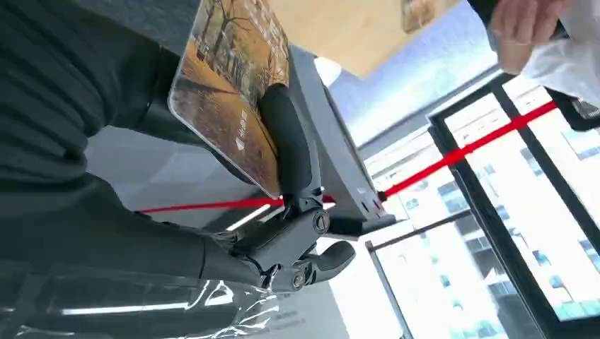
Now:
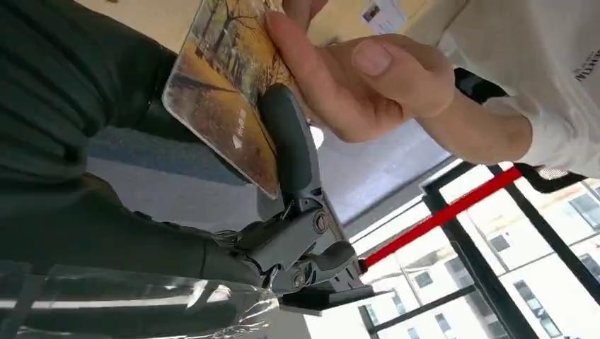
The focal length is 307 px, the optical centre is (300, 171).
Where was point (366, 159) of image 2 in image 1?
[379, 90]
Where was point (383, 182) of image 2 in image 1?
[392, 113]
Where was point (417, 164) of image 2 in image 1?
[427, 95]
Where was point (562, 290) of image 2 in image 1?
[549, 214]
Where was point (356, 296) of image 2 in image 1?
[383, 224]
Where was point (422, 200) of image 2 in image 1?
[427, 131]
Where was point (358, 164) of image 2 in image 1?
[370, 95]
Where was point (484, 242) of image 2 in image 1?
[483, 171]
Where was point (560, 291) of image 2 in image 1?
[547, 215]
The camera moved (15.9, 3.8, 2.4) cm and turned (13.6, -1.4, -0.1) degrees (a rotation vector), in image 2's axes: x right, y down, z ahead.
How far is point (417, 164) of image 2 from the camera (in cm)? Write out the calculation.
Match in image 1: (427, 95)
Lens distortion: small
With the camera's turn undone = (427, 95) rotated by (-13.6, 1.4, 0.1) degrees = (432, 169)
Disparity in x = 432 - 417 = 15 px
Pixels from centre = 432 - 300 = 132 px
Depth = (focal length · move right - pixels from centre · move ahead) / disparity = (307 · 15.9 - 132 · 2.4) / 15 = (4881.3 - 316.8) / 15 = 4564.5 / 15 = 304.3 cm
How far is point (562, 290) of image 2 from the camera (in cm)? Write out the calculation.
Match in image 1: (549, 214)
Lens distortion: small
With the camera's turn undone = (549, 214) rotated by (-13.6, 1.4, 0.1) degrees = (579, 295)
Disparity in x = 579 - 562 = 17 px
Pixels from centre = 579 - 300 = 279 px
Depth = (focal length · move right - pixels from centre · move ahead) / disparity = (307 · 15.9 - 279 · 2.4) / 17 = (4881.3 - 669.6) / 17 = 4211.7 / 17 = 247.7 cm
